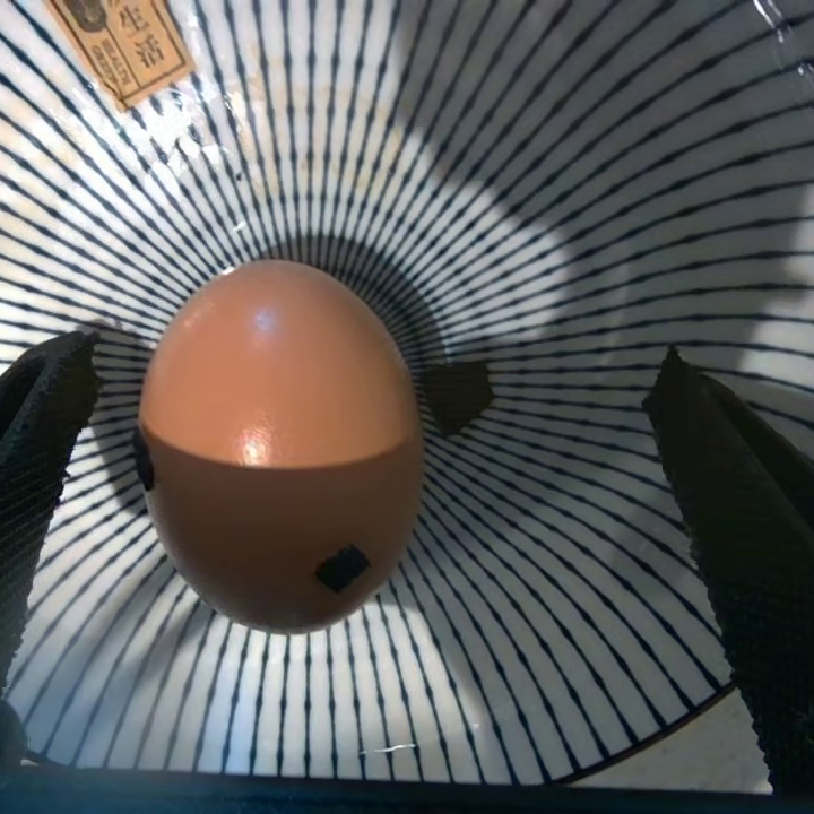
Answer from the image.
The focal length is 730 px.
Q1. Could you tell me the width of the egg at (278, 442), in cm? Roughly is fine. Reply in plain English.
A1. The real width of the egg at (278, 442) is roughly 4 centimeters.

